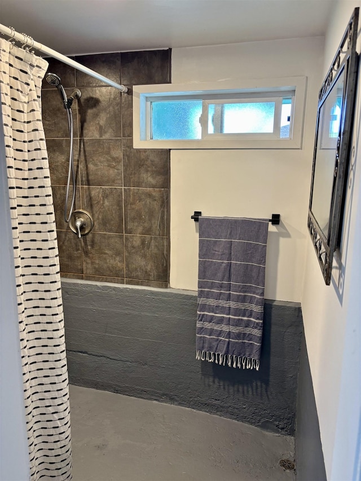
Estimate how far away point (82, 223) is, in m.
2.334
